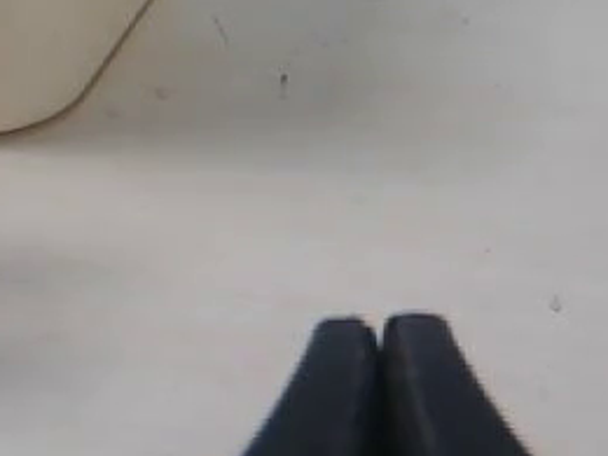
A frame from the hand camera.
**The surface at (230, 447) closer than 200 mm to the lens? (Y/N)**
N

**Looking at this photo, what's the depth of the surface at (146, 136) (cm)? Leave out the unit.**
49.8

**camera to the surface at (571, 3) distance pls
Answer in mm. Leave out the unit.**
631

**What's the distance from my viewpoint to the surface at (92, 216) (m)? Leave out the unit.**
0.452

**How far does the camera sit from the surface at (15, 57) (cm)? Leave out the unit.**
45.8

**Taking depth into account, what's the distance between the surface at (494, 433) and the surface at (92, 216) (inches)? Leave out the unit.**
14.7

